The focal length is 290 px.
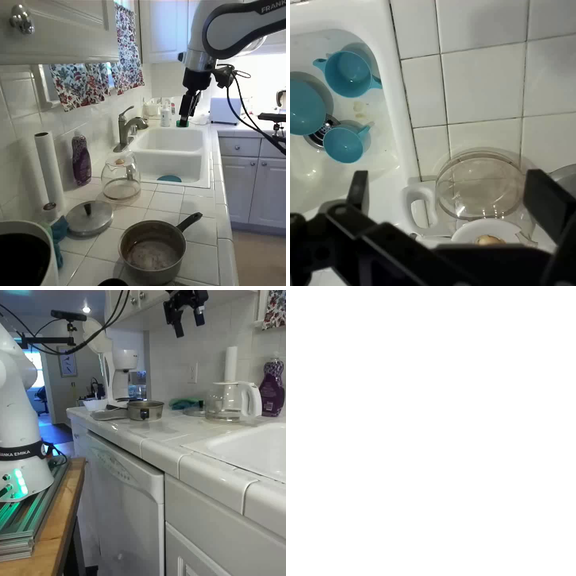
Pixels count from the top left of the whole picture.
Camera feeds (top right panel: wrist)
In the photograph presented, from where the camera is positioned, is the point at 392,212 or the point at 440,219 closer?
the point at 440,219

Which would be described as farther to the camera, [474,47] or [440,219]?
[440,219]

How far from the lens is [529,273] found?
3.48 inches

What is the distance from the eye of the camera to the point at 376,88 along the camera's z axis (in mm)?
591

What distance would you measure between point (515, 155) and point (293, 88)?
1.599 ft

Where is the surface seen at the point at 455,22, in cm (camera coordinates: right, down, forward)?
(2.8, -15.6, 38.7)

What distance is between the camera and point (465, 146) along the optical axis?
49.3 centimetres

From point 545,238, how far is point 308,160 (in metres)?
0.594

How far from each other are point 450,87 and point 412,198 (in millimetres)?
190

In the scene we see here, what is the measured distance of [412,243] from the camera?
0.089 metres

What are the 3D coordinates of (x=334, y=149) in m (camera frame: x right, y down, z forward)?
(-0.245, 0.017, 0.697)

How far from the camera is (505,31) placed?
0.395 meters

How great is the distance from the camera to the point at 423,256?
0.273 ft

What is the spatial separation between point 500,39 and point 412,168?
25.0 cm

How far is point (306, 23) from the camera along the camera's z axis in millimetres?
382

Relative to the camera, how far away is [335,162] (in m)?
0.762

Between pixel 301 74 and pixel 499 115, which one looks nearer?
pixel 499 115
